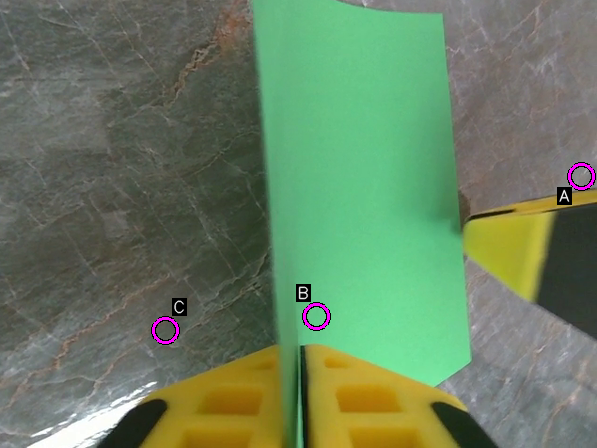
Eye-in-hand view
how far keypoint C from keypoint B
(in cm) 6.1 centimeters
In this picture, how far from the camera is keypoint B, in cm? 15.6 centimeters
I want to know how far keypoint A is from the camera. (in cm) 26.8 centimeters
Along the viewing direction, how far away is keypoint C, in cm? 12.4 centimeters
